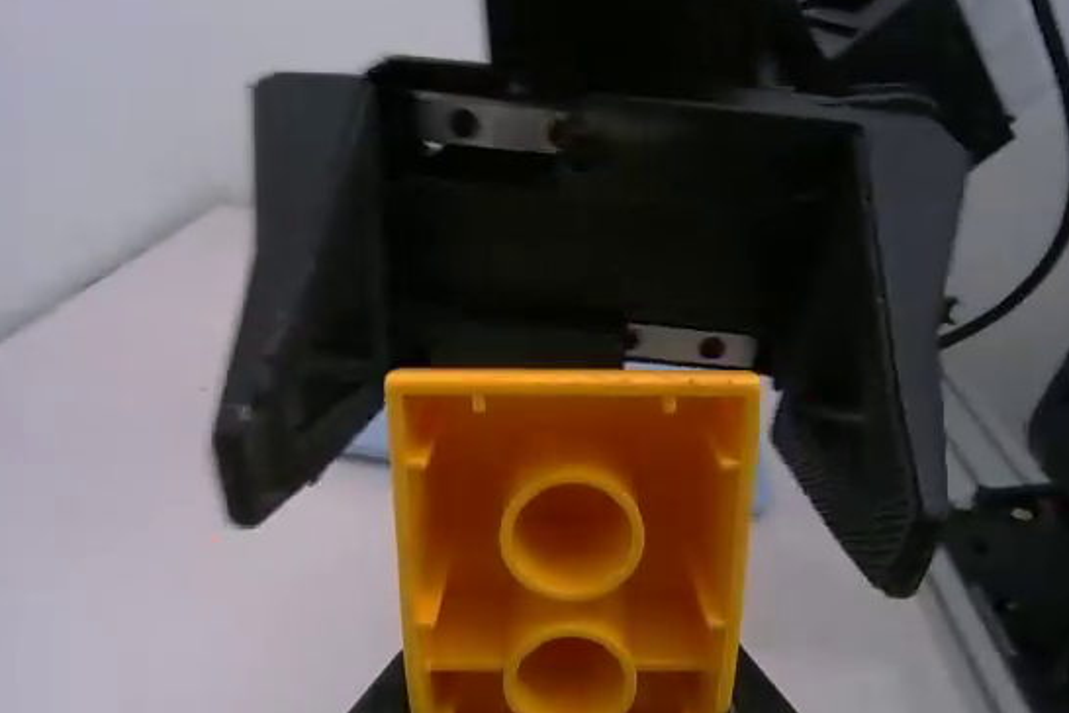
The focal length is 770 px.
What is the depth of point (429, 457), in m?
0.072
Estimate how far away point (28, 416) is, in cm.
50.2
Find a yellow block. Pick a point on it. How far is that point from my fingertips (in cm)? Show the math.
Where the fingertips would meet: pixel (576, 686), depth: about 9.5 cm
Yellow block: pixel (576, 504), depth: about 7.9 cm
Forward = object depth - fingertip depth = 7.9 - 9.5 = -1.6 cm
Right of the fingertips: about 0.0 cm
Down from the fingertips: about -2.5 cm
Straight-line distance = sqrt(forward^2 + right^2 + down^2) = sqrt((-1.6)^2 + 0.0^2 + (-2.5)^2) = 3.0 cm
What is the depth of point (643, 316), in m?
0.167
